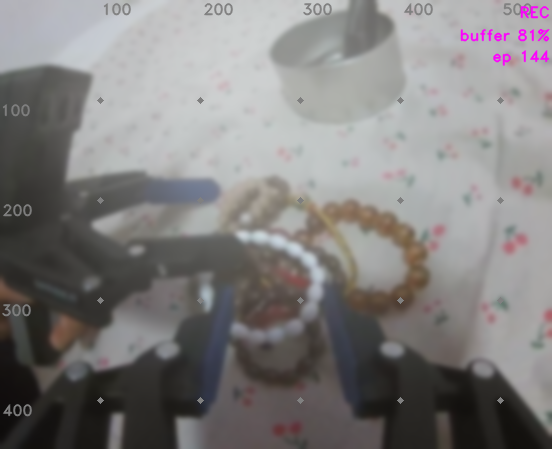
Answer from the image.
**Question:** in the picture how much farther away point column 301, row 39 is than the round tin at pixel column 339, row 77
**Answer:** 5.2 centimetres

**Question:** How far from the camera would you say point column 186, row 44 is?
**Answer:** 43.0 centimetres

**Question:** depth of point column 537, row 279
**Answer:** 10.0 centimetres

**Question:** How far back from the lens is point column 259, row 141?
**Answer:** 23.1 centimetres

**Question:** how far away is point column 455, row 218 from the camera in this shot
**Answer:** 13.7 centimetres

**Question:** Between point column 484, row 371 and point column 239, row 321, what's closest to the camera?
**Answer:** Point column 484, row 371

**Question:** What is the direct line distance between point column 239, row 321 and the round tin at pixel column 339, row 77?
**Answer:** 16.1 centimetres

